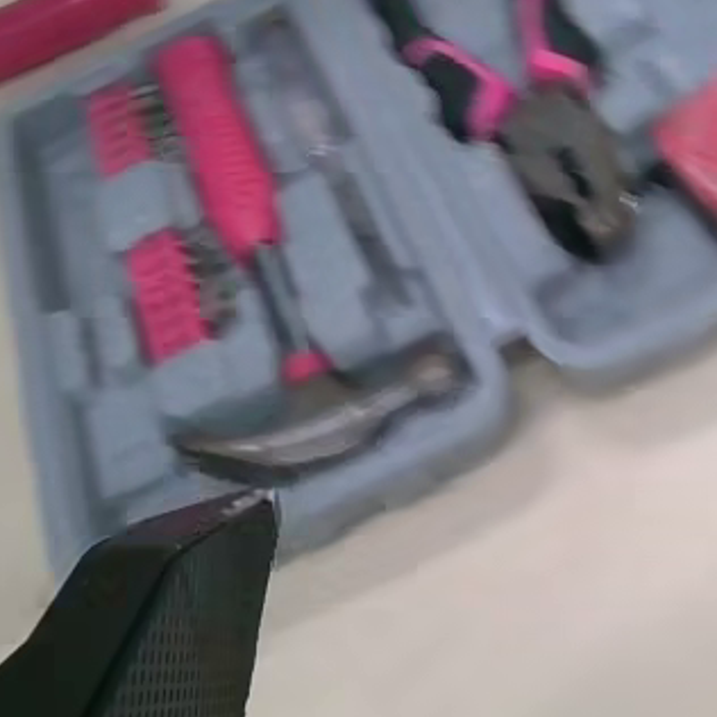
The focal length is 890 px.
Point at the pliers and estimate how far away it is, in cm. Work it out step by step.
Pixel: (547, 130)
Edges: (448, 131), (590, 42)
Size in pixels = √((590 - 448)² + (131 - 42)²) = 168 px
Physical size ≈ 4.7 cm
Distance = focal length · physical size / size in pixels = 890 · 4.7 / 168 = 24.9 cm
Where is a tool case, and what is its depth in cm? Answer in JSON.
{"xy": [457, 268], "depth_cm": 23.7}
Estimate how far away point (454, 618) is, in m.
0.209
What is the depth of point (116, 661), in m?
0.064
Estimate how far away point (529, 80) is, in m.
0.252
